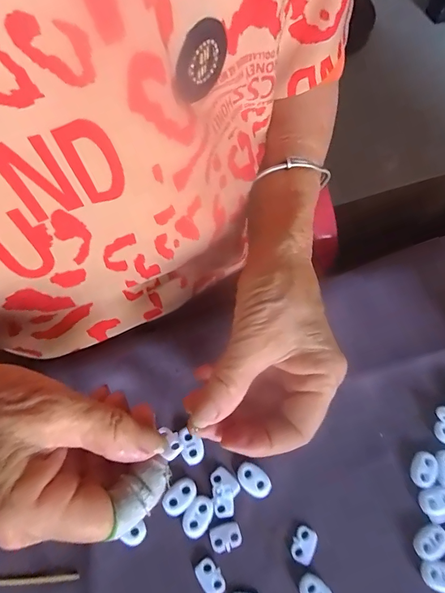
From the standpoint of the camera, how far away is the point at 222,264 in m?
0.296

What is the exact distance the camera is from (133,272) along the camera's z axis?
23.8cm

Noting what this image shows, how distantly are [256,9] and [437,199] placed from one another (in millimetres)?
650

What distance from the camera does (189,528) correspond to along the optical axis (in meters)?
0.234

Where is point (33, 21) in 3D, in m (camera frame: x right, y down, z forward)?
(-0.062, -0.090, 0.126)

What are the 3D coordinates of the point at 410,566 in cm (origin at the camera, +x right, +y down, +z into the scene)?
(11.5, 16.5, 23.6)

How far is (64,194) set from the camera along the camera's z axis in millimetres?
180

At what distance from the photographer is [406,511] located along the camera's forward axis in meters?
0.248

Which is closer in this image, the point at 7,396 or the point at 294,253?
the point at 7,396

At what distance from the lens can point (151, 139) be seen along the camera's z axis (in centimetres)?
18.0

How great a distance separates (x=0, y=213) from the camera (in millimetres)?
174

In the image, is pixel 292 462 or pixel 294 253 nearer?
pixel 294 253

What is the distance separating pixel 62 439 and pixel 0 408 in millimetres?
29

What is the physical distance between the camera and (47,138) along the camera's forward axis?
154 millimetres

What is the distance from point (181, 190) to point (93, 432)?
0.417ft

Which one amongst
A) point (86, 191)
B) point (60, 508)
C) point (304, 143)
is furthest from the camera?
point (304, 143)

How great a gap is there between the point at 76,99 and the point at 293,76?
0.552 ft

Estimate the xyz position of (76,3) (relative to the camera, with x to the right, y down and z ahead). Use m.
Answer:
(-0.049, -0.099, 0.130)

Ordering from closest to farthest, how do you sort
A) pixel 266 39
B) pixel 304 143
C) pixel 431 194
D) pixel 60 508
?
pixel 60 508 < pixel 266 39 < pixel 304 143 < pixel 431 194

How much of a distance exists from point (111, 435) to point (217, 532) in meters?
0.111

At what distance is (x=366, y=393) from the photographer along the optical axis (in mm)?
276

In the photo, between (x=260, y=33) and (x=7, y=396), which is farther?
(x=260, y=33)
